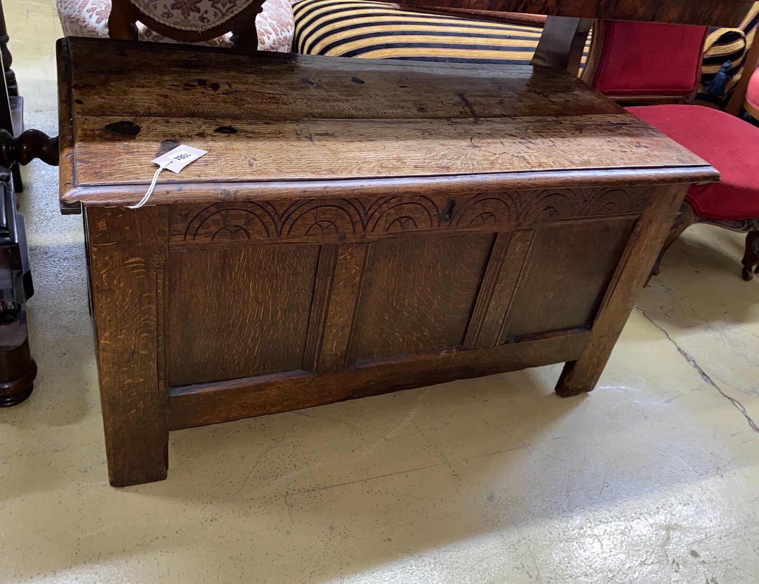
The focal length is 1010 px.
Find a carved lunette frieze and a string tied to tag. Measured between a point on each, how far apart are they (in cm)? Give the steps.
Carved lunette frieze: pixel (391, 214), depth ≈ 160.2 cm
String tied to tag: pixel (172, 165), depth ≈ 146.0 cm
Gap in the image plane ≈ 32.4 cm
Depth gap = 160.2 - 146.0 = 14.2 cm
Total distance = √(gap in the image plane² + depth gap²) = √(32.4² + 14.2²) = 35.4 cm
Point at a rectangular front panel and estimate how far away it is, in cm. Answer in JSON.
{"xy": [238, 312], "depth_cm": 164.9}
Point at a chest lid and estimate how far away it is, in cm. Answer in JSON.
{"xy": [335, 124], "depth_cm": 165.2}
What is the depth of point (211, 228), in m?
1.509
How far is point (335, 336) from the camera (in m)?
1.750
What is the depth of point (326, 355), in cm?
177.0
